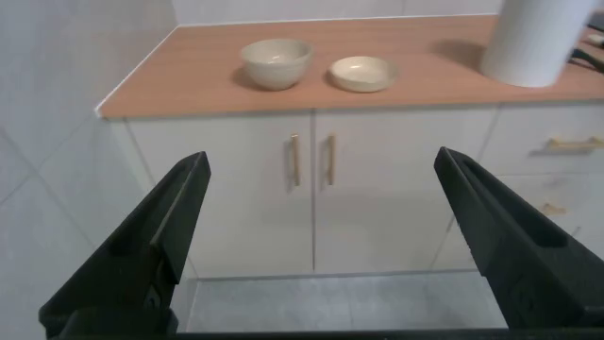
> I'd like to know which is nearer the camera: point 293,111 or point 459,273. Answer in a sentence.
From the camera's viewpoint, the closer of point 293,111 and point 459,273 is point 293,111.
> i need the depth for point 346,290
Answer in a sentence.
In this image, the depth of point 346,290 is roughly 107.6 cm.
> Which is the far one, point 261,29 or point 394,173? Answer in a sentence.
Of point 261,29 and point 394,173, the one with the larger depth is point 261,29.
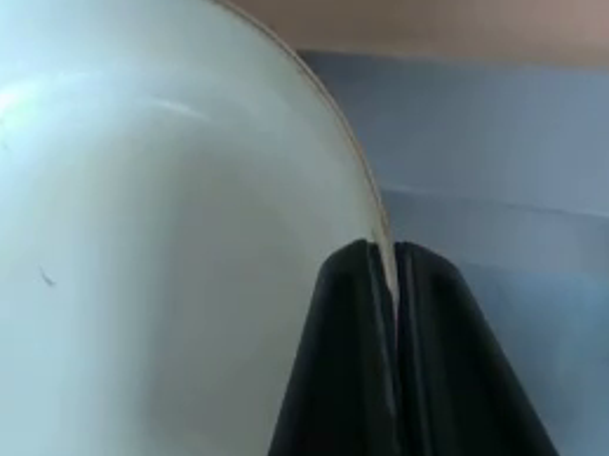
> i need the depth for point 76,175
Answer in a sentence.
In this image, the depth of point 76,175 is roughly 18.0 cm.
